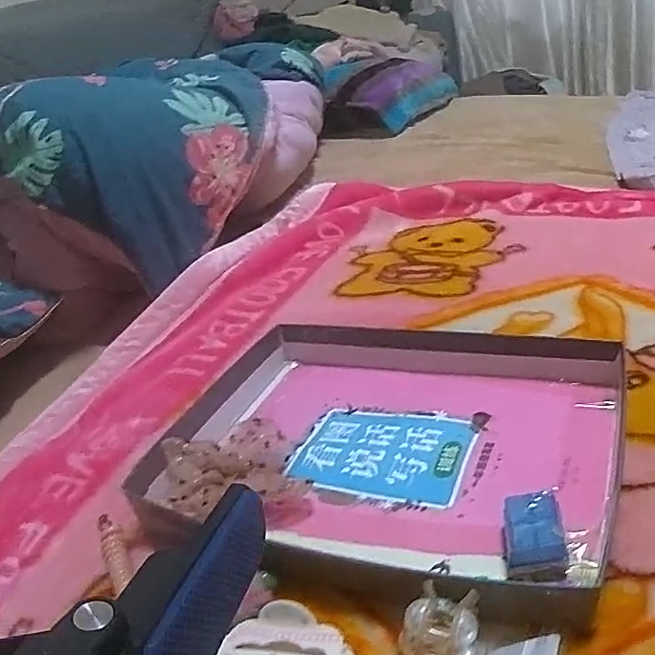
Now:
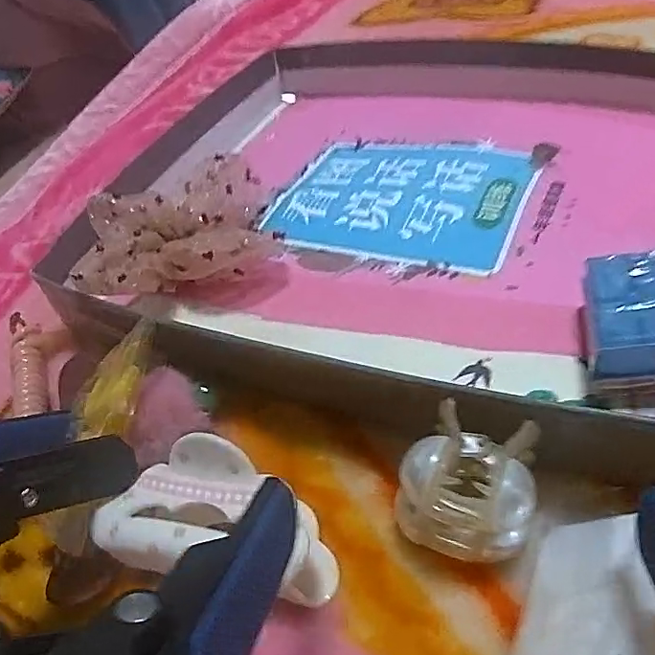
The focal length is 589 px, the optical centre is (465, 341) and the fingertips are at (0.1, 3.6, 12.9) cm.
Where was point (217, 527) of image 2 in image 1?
[297, 652]
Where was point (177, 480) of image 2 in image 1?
[264, 628]
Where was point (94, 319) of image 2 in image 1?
[171, 525]
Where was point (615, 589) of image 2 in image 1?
out of view
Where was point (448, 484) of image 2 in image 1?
[430, 623]
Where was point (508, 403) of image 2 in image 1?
[462, 581]
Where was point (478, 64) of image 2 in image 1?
[431, 349]
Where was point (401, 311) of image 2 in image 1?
[392, 532]
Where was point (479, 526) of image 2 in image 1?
[448, 644]
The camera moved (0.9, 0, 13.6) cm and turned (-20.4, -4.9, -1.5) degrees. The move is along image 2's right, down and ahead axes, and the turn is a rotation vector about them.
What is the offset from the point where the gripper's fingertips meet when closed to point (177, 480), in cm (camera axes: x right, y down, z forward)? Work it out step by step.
Same point in image 1: (264, 628)
Lens distortion: noticeable, but triangulation still works here
With the camera's turn undone = (264, 628) rotated by (20.4, 4.9, 1.5) degrees = (331, 391)
Disparity in x = 331 - 177 = 154 px
Pixels from centre = 331 - 465 = -134 px
Depth = (focal length * move right - pixels from centre * move ahead) / disparity = (589 * 0.9 - (-134) * 13.6) / 154 = (530.1 - (-1822.4)) / 154 = 2352.5 / 154 = 15.3 cm
Right of the camera ~ -8.4 cm
Down from the camera ~ 4.0 cm
From the fingertips = (right, down, depth) - fingertips = (-8.4, 4.0, 15.3) - (0.1, 3.6, 12.9) = (-8.5, 0.4, 2.4) cm
Between the fingers? no
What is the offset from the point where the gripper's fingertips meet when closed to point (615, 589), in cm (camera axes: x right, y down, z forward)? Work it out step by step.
Same point in image 1: out of view, so can't triangulate
Depth ~ 12.6 cm
Right of the camera ~ 3.5 cm
Down from the camera ~ 5.8 cm
From the fingertips = (right, down, depth) - fingertips = (3.5, 5.8, 12.6) - (0.1, 3.6, 12.9) = (3.4, 2.2, -0.3) cm
Between the fingers? no
